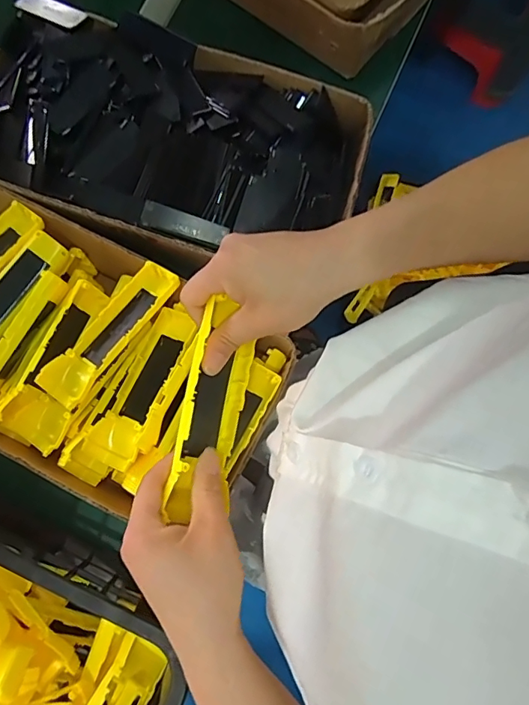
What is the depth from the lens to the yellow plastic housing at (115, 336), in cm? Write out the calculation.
Opposite edges: (161, 267), (52, 398)
Actual size across the view ~ 16.4 cm
Size in pixels = sqrt((161 - 52)**2 + (398 - 267)**2) = 170 px
Focal length ~ 480 px
Depth = focal length * actual size / size in pixels = 480 * 16.4 / 170 = 46.3 cm
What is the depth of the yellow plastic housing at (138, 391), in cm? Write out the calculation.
Opposite edges: (195, 323), (103, 474)
Actual size across the view ~ 16.9 cm
Size in pixels = sqrt((195 - 103)**2 + (474 - 323)**2) = 177 px
Depth = focal length * actual size / size in pixels = 480 * 16.9 / 177 = 45.8 cm
